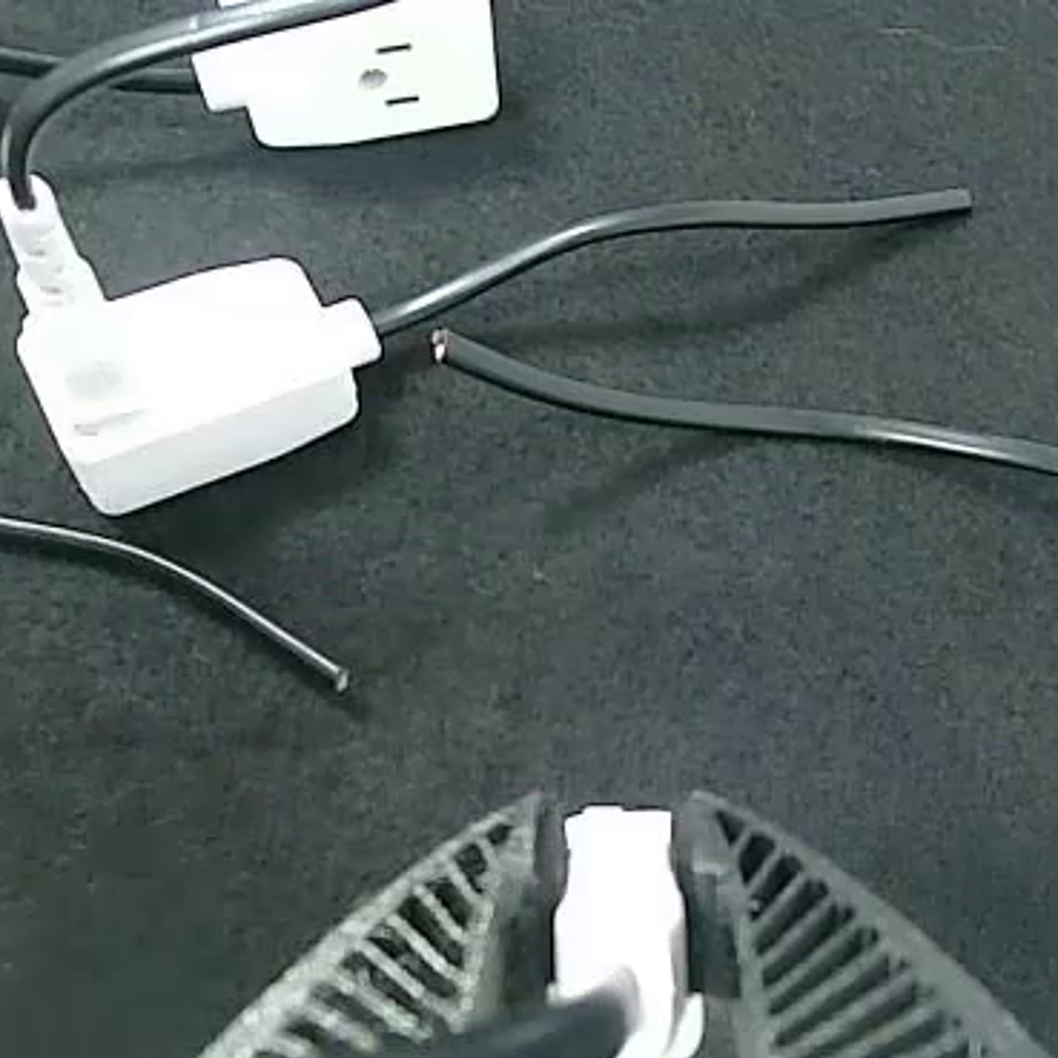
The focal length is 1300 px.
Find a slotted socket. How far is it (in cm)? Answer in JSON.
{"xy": [354, 73], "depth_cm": 25.1}
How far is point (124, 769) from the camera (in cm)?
20.9
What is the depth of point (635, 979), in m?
0.117
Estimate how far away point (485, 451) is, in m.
0.237
